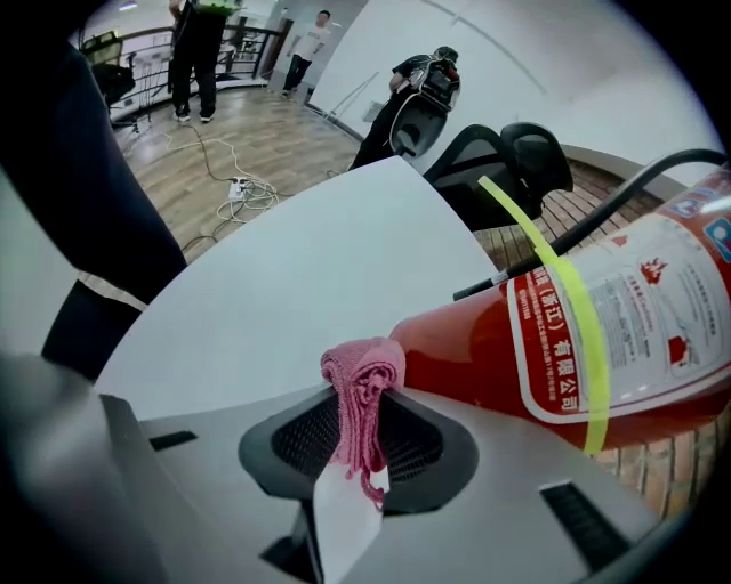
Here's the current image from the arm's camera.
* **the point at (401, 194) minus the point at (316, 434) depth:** 0.23 metres
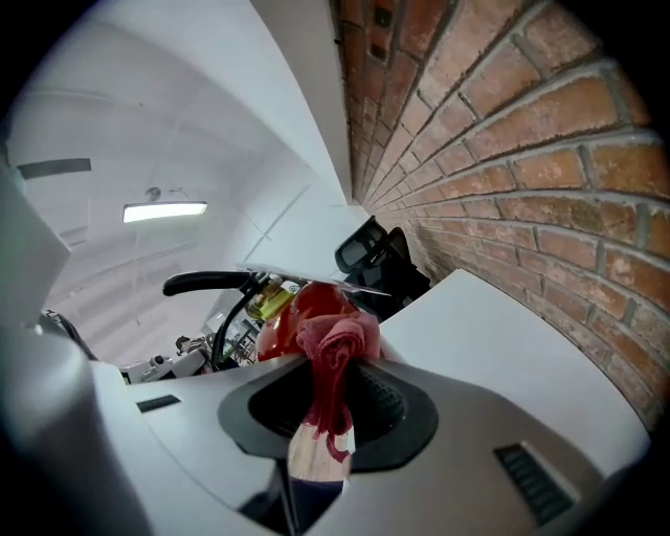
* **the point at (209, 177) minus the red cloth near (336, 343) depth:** 1.94 metres
